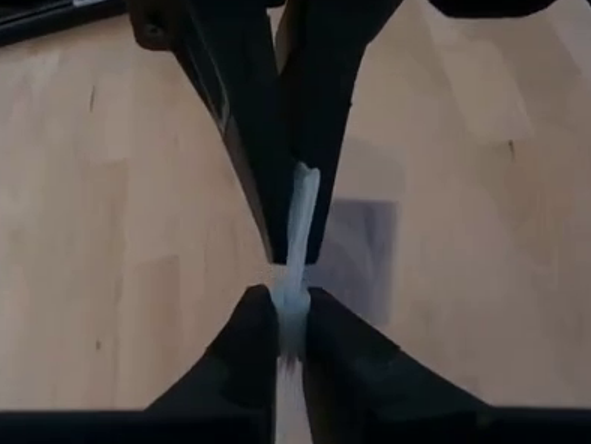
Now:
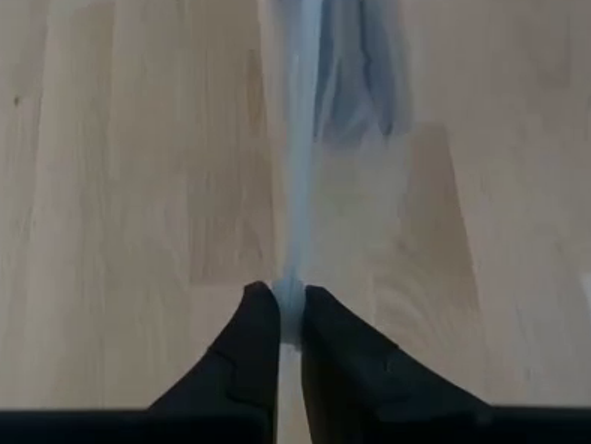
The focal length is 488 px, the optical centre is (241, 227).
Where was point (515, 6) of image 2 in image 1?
[527, 259]
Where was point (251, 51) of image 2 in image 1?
hidden
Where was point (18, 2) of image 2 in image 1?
[104, 254]
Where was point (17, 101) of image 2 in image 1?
[104, 345]
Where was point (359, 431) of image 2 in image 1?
on the gripper
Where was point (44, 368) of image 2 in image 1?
out of view
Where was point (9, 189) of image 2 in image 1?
hidden
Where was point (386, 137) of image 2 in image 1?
hidden
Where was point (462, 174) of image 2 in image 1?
hidden
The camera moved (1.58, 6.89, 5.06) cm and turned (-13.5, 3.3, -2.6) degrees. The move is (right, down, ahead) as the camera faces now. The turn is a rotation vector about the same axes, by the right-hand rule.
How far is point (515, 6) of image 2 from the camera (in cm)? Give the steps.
Same point in image 1: (527, 259)
Lens distortion: small
Without the rotation = (527, 259) rotated by (13.5, -3.3, 2.6) degrees = (494, 156)
Parallax in y = 156 - 6 = 150 px
Pixels from centre = 156 - 227 = -71 px
Depth = (focal length · move down - pixels from centre · move ahead) / parallax = (488 · 6.89 - (-71) · 5.06) / 150 = (3362.32 - (-359.26)) / 150 = 3721.58 / 150 = 24.8 cm
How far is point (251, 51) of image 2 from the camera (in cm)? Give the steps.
Same point in image 1: hidden, so can't triangulate
Depth by eye ≈ 25.9 cm
